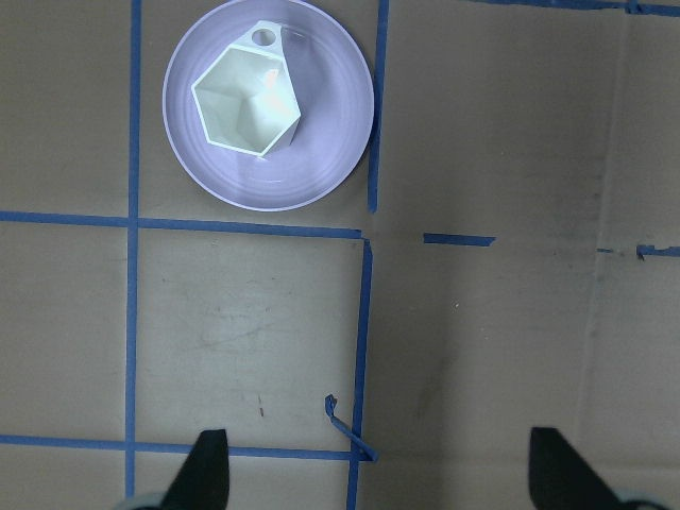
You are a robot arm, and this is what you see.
Estimate the camera's range to the surface at (420, 206). Reply in plain English.
I'd estimate 0.501 m.

How far is the surface at (87, 165) from the surface at (140, 64)? Reply in plain English.
Around 0.113 m, point to point.

Estimate how far from the lens the surface at (128, 80) is. Reply in plain English.
Approximately 0.482 m.

Depth of the surface at (140, 64) from the viewer? Reply in plain English.
Looks like 0.481 m.

Range to the surface at (169, 386)? Reply in plain English.
About 0.516 m from the camera.

Say whether the surface at (231, 448) is located less than 0.4 m from the camera that shot this. (yes/no)
no

Let me know the depth of the surface at (391, 478). Reply in plain English.
I'd estimate 0.533 m.

Estimate the distance that separates the surface at (128, 80) and the surface at (391, 478). Reply in plain English.
I'd say 0.494 m.

